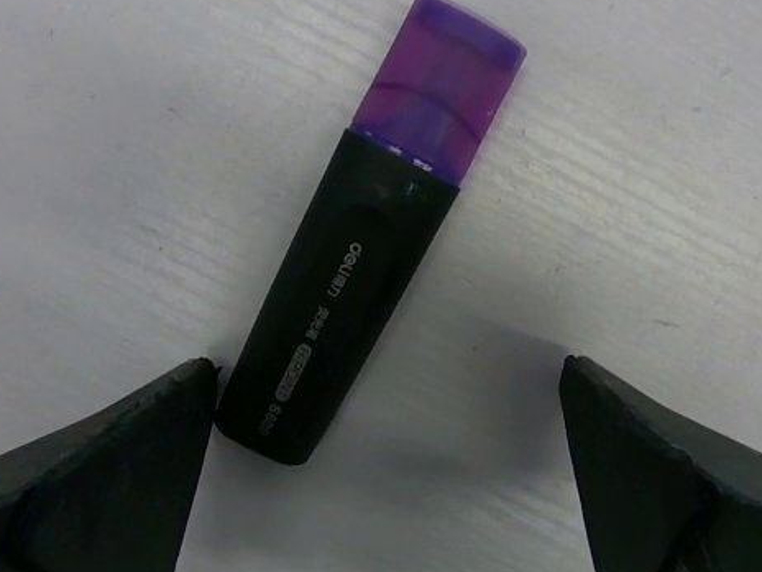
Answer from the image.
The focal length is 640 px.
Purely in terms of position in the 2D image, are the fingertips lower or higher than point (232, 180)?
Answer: lower
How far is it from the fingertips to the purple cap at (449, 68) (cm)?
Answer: ~6.9 cm
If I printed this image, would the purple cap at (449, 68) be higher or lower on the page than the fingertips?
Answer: higher
